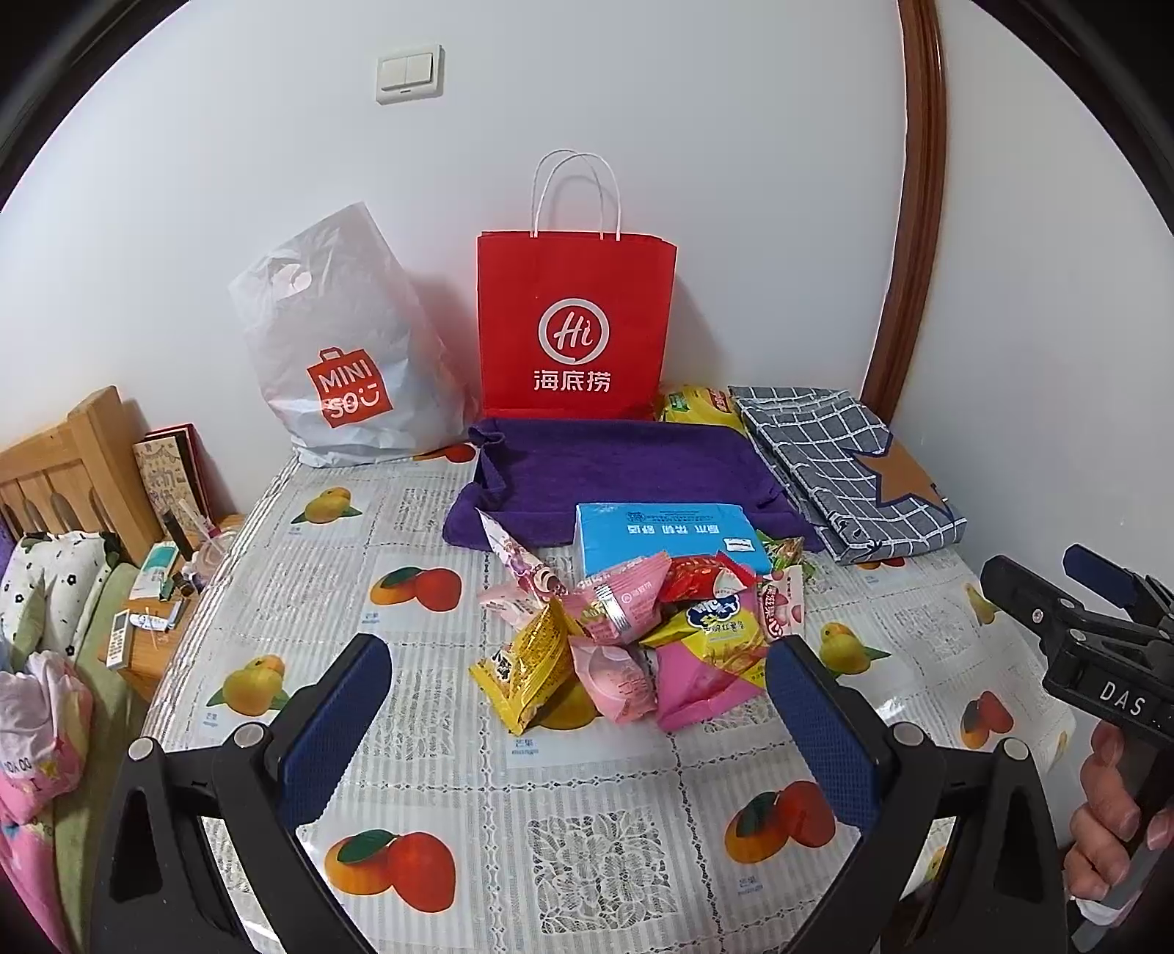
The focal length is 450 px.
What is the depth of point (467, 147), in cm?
42.9
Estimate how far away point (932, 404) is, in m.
0.58
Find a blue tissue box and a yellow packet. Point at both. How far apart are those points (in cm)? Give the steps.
Blue tissue box: pixel (613, 534), depth ~ 35.7 cm
Yellow packet: pixel (527, 671), depth ~ 27.6 cm
Difference across the image ~ 10.3 cm
Depth difference = 35.7 - 27.6 = 8.1 cm
Distance = sqrt(difference across the image**2 + depth difference**2) = sqrt(10.3**2 + 8.1**2) = 13.1 cm
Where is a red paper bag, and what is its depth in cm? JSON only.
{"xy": [572, 310], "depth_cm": 49.3}
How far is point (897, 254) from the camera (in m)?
0.54
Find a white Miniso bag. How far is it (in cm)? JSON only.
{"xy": [344, 346], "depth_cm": 42.8}
